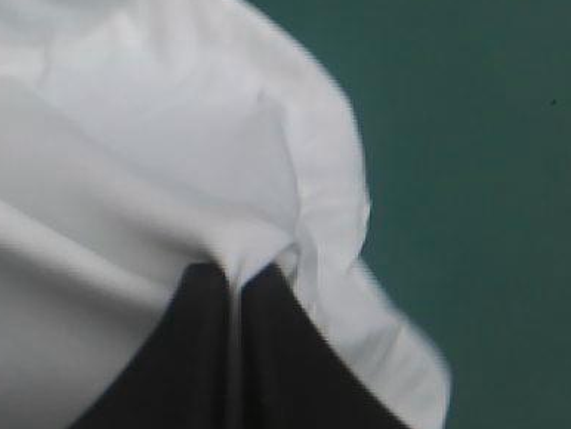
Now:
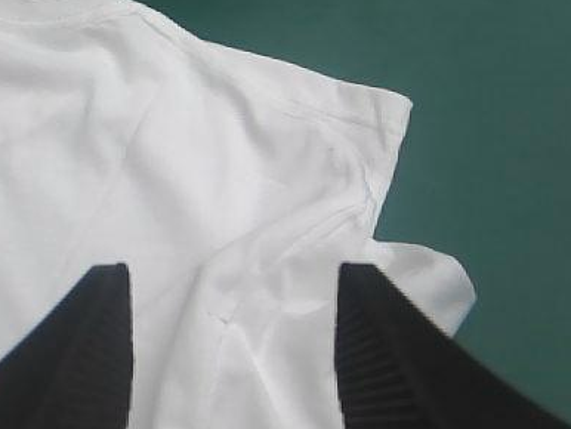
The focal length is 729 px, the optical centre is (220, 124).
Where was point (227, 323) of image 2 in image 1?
out of view
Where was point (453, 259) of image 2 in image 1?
out of view
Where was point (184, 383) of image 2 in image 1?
out of view
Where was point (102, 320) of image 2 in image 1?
on the gripper
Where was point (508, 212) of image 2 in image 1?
out of view
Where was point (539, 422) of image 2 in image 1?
on the gripper
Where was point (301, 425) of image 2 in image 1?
out of view
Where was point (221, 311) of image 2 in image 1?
out of view
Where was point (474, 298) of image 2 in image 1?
out of view
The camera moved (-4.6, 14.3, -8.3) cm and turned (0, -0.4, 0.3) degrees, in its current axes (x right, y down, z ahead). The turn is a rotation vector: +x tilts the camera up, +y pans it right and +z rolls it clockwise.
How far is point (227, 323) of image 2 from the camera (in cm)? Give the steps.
Same point in image 1: out of view, so can't triangulate
Depth ≈ 33.9 cm
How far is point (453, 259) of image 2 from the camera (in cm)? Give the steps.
Same point in image 1: out of view, so can't triangulate
Depth ≈ 36.0 cm
